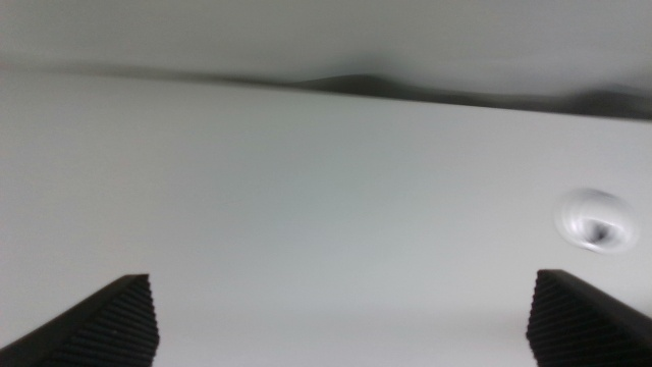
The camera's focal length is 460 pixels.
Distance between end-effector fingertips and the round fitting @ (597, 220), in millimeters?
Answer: 365 millimetres
